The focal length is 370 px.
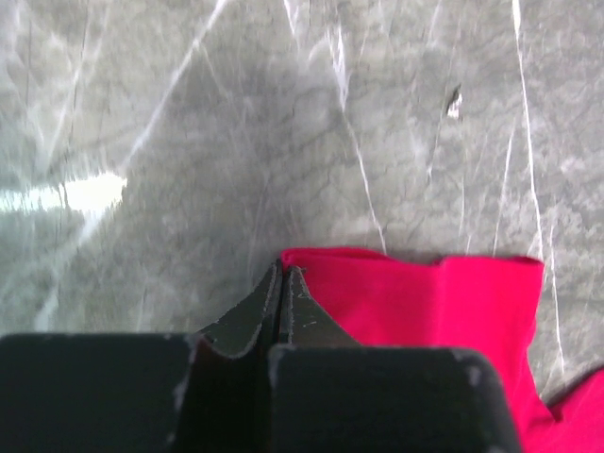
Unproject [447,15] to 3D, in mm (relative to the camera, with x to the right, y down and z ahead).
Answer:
(66, -95, 164)

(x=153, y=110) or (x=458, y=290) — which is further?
(x=458, y=290)

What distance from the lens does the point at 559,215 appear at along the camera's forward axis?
0.208 meters

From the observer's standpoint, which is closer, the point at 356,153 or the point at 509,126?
the point at 356,153

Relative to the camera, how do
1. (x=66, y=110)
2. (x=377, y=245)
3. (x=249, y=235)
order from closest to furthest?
(x=66, y=110), (x=249, y=235), (x=377, y=245)

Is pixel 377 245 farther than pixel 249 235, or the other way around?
pixel 377 245

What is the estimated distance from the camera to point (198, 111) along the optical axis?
0.440 feet

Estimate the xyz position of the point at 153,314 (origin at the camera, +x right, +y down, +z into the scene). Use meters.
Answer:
(-0.056, 0.033, 0.140)

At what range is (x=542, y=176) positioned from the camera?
199 mm

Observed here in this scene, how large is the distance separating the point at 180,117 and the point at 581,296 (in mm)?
251

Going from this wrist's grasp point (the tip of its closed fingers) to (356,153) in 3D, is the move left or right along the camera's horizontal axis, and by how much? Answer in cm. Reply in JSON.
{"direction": "right", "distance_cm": 3.0}

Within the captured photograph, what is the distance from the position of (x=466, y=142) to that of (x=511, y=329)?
106 mm

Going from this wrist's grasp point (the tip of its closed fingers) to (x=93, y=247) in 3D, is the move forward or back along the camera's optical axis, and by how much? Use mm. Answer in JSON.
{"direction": "back", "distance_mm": 20}

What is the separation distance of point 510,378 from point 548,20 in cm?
19.1

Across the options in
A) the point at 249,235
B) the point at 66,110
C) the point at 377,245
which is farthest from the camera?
the point at 377,245

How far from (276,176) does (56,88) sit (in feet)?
0.260

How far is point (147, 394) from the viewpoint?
31 mm

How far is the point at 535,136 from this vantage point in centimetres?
19.3

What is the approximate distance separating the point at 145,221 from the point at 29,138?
44mm

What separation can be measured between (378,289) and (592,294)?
6.39 inches

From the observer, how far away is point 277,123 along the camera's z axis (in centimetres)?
14.5

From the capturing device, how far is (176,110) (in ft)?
0.431

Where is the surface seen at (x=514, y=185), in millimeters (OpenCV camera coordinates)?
(113, -23, 193)

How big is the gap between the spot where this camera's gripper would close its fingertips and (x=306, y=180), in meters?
0.039

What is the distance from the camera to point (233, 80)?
5.38 inches

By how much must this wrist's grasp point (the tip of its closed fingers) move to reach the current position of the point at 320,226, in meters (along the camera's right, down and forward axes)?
(0.014, -0.019, 0.009)

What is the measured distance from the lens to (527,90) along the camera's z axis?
0.186m
